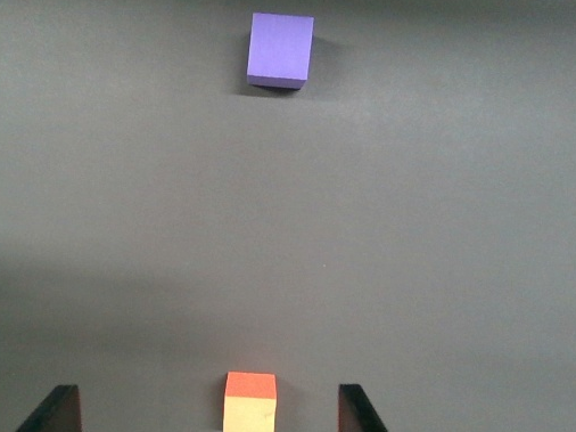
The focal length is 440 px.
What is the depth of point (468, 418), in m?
0.554
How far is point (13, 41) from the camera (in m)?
0.506
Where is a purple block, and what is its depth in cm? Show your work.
Location: (280, 40)
Edges: (249, 47), (310, 53)
Span in pixels = √((310 − 249)² + (53 − 47)²) = 61 px
Physical span ≈ 6.1 cm
Distance = focal length × physical span ÷ span in pixels = 440 × 6.1 ÷ 61 = 44.0 cm
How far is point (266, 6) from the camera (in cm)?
48.0
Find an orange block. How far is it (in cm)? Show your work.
Location: (251, 397)
Edges: (224, 407), (275, 410)
Span in pixels = √((275 − 224)² + (410 − 407)²) = 51 px
Physical span ≈ 5.9 cm
Distance = focal length × physical span ÷ span in pixels = 440 × 5.9 ÷ 51 = 50.9 cm
